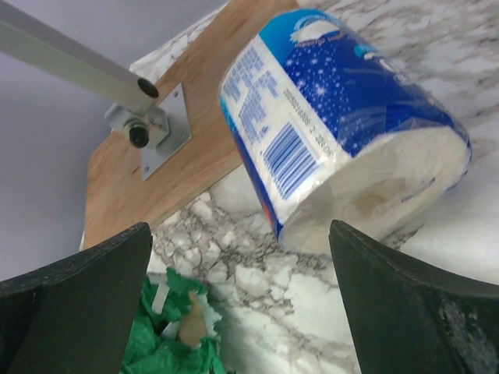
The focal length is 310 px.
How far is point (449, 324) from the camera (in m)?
0.058
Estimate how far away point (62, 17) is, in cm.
49.2
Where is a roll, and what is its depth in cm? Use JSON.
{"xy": [341, 140], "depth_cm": 12.3}
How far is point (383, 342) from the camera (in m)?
0.088
